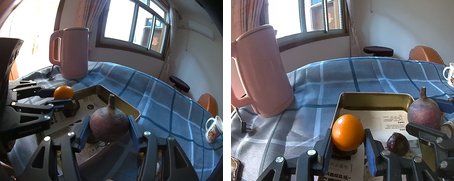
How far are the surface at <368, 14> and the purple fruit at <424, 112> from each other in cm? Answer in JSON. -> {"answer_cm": 268.2}
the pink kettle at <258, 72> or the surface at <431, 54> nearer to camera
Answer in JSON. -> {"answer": "pink kettle at <258, 72>"}
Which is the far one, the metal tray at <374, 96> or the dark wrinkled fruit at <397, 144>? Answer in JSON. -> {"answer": "metal tray"}
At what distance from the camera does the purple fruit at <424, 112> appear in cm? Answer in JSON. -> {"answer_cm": 9.5}
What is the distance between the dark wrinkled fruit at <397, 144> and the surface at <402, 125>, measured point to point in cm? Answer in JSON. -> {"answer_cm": 7.0}
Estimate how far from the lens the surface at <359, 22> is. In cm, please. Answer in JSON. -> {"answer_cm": 221.3}
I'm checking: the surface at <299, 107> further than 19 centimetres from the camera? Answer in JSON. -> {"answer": true}
